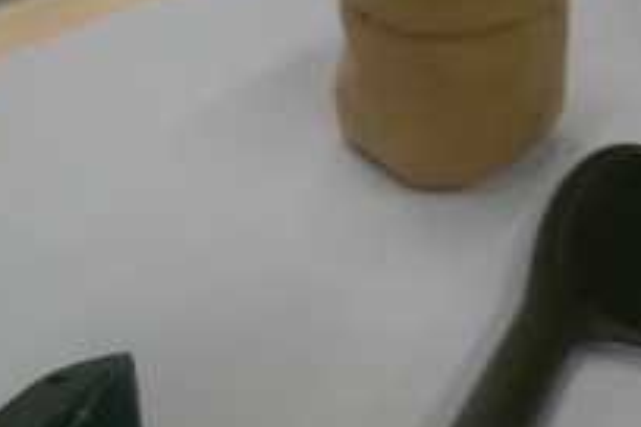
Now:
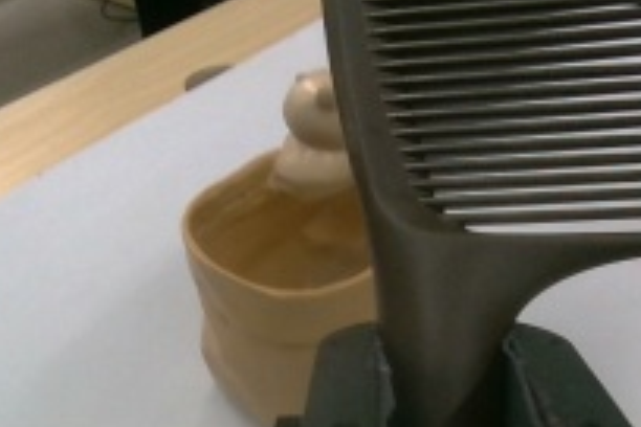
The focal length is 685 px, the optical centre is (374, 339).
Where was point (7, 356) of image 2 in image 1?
[156, 108]
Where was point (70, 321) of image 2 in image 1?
[212, 89]
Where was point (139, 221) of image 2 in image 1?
[277, 23]
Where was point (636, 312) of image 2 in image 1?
out of view
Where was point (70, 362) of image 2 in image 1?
[211, 116]
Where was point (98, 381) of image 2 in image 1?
[236, 131]
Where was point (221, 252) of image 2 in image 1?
out of view
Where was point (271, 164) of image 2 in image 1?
out of view
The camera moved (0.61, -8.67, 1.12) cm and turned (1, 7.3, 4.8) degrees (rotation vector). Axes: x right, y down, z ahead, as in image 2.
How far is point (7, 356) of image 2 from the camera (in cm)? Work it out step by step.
Same point in image 1: (156, 108)
Lens distortion: small
Corrected for the turn = (156, 108) rotated by (-1, -7.3, -4.8) degrees = (37, 133)
Shift in y = 133 - 356 = -223 px
Pixels from centre = 133 - 339 = -206 px
Depth = (focal length · move down - pixels from centre · move ahead) / shift = (685 · (-8.67) - (-206) · 1.12) / (-223) = (-5938.95 - (-230.72)) / (-223) = -5708.23 / (-223) = 25.6 cm
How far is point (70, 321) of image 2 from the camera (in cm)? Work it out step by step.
Same point in image 1: (212, 89)
Lens distortion: small
Corrected for the turn = (212, 89) rotated by (-1, -7.3, -4.8) degrees = (97, 111)
Shift in y = 111 - 321 = -210 px
Pixels from centre = 111 - 339 = -228 px
Depth = (focal length · move down - pixels from centre · move ahead) / shift = (685 · (-8.67) - (-228) · 1.12) / (-210) = (-5938.95 - (-255.36)) / (-210) = -5683.59 / (-210) = 27.1 cm
